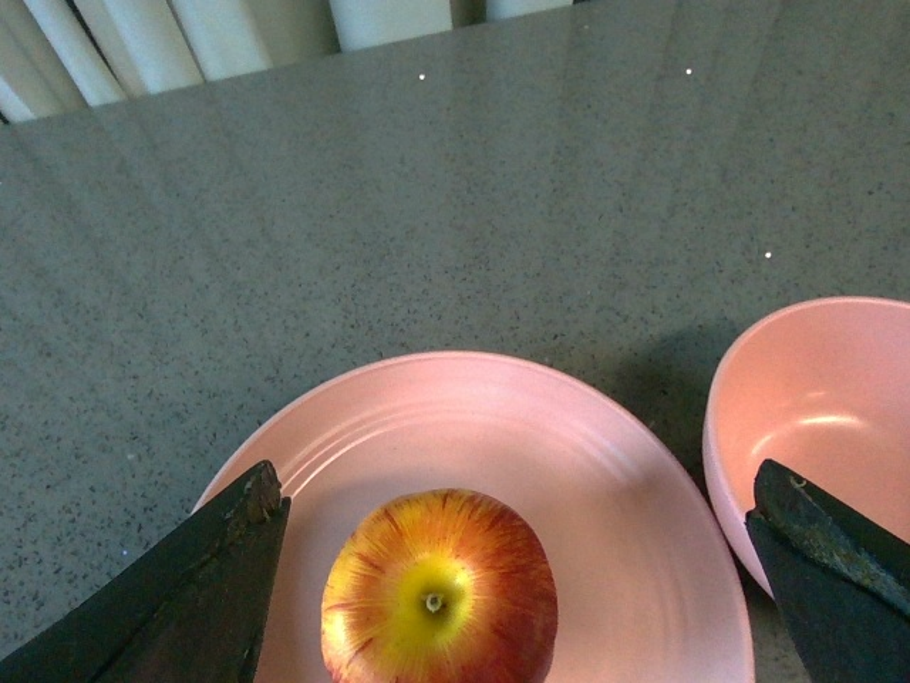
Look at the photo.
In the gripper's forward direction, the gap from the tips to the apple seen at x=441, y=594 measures 2.2 centimetres.
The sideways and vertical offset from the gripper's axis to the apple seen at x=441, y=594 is 1.2 centimetres left and 6.3 centimetres down.
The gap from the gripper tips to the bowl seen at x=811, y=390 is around 20.1 centimetres.
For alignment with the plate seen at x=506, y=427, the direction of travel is right.
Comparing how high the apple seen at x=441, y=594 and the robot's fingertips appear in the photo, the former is lower.
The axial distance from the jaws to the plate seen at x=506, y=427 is 11.6 centimetres.
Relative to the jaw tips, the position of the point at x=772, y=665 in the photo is lower.
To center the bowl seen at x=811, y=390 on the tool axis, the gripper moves 14.4 centimetres right and 6.6 centimetres down.
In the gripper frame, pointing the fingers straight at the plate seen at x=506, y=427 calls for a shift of 1.4 centimetres right and 8.0 centimetres down.
